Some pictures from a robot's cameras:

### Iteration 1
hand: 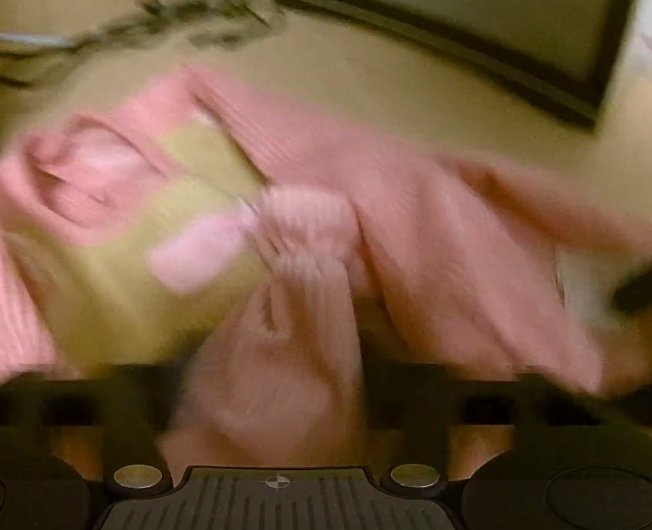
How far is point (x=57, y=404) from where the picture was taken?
0.078 m
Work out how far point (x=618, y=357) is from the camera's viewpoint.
0.208 m

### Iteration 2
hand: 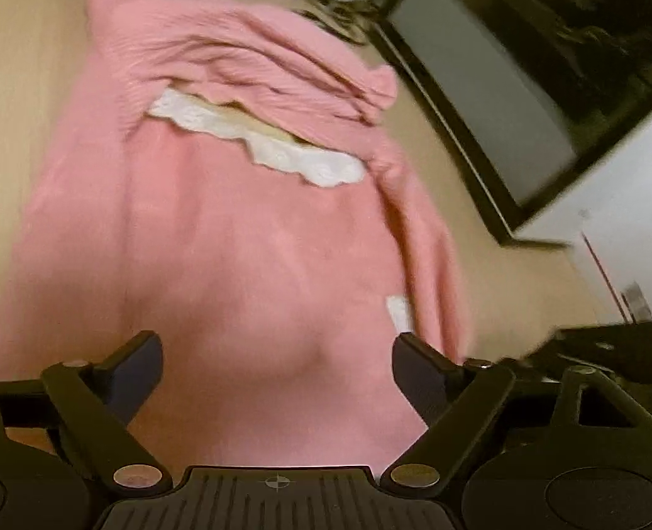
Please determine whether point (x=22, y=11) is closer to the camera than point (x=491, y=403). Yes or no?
no
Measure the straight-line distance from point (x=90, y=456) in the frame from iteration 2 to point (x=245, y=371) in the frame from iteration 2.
0.158 m

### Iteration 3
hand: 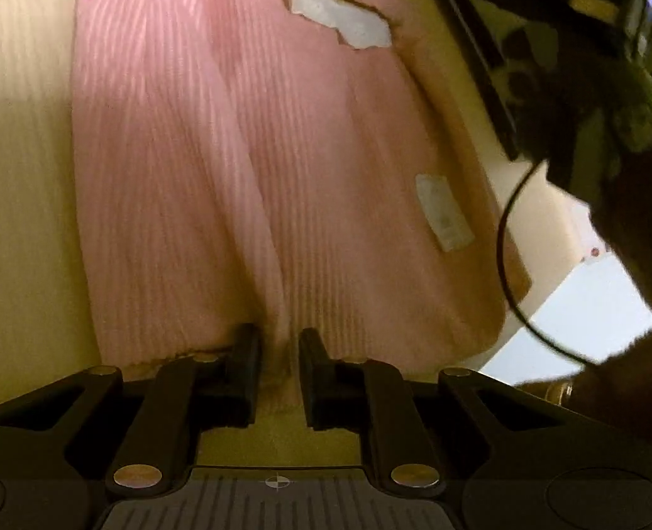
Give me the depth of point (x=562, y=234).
0.507 m
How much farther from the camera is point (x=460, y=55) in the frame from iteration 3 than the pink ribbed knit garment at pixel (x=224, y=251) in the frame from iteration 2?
0.191 m
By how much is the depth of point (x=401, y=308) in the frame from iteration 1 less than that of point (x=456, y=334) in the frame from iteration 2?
0.118 m
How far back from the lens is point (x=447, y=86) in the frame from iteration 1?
0.377 m
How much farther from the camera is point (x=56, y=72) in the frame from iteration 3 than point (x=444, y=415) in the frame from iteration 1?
0.044 m
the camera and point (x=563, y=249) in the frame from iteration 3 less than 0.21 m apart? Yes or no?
no
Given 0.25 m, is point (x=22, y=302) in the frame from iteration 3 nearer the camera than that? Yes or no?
yes
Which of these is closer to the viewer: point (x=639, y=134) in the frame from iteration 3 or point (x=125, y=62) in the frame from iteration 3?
point (x=125, y=62) in the frame from iteration 3
